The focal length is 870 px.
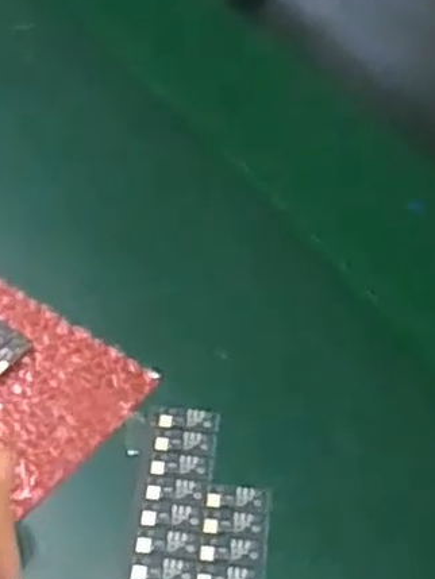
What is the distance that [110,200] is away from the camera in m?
0.755

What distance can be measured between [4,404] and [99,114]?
0.403m

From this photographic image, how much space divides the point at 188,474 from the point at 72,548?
2.22 inches

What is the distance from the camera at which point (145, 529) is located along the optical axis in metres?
0.337

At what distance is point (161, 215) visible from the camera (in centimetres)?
75.1

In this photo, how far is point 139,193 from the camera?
0.751 meters

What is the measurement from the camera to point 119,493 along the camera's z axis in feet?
1.136

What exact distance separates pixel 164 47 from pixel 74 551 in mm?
557

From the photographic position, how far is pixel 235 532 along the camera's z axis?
1.110 ft

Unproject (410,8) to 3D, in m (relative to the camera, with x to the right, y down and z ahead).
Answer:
(0.155, -0.225, 0.723)

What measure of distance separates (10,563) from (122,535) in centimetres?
4.8

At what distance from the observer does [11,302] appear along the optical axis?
413 mm

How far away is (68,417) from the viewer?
36.7 cm

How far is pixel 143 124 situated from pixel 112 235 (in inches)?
3.75

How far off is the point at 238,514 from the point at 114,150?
46.0 cm

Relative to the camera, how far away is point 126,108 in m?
0.714

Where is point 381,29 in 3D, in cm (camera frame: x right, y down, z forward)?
(13.1, -20.6, 71.2)

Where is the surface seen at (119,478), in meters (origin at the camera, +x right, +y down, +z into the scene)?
(-0.040, 0.077, 0.351)
